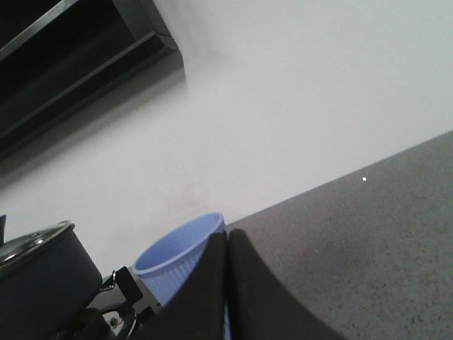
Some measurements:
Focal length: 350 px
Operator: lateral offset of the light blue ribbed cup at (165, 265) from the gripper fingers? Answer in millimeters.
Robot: Left 44 mm
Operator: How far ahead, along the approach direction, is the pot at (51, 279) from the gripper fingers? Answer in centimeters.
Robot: 20 cm
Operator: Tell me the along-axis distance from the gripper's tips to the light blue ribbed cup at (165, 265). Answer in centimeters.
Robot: 11 cm
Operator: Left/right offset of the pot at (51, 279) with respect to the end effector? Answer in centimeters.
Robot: Left 18 cm
